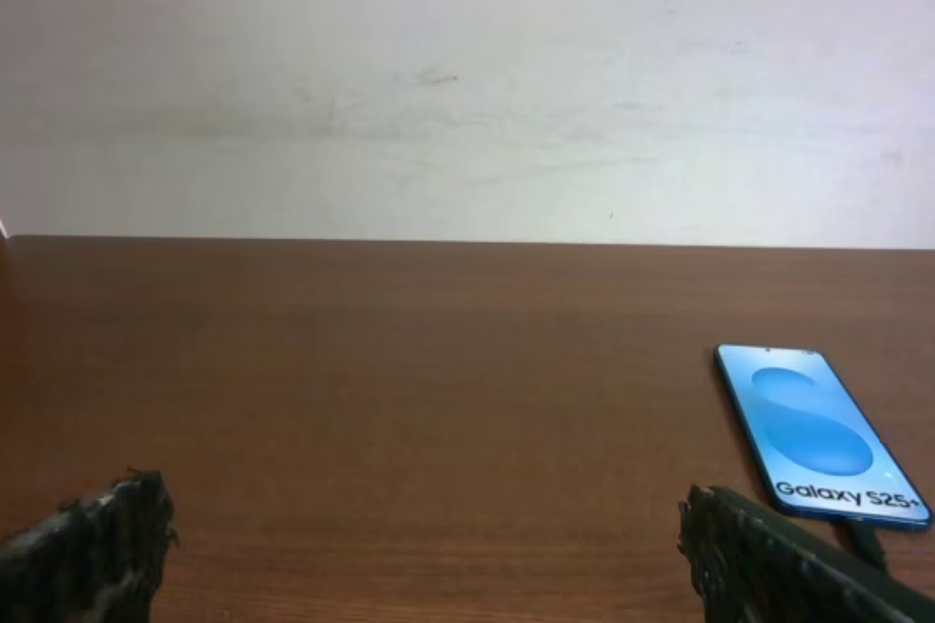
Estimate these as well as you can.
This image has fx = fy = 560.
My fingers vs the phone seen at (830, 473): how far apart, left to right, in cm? Right: 22.4 cm.
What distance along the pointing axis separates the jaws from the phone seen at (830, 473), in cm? 17.4 cm.
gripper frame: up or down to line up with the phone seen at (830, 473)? Down.
